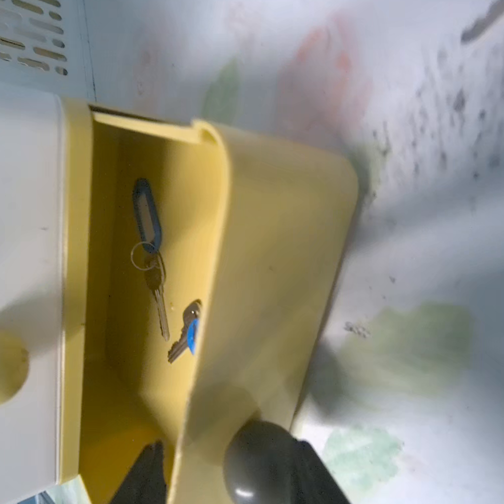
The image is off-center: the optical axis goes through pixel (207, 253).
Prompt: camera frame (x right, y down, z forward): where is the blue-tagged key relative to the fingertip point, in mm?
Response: (-47, -75, 130)

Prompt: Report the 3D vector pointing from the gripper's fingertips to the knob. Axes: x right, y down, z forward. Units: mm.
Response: (12, 10, 10)

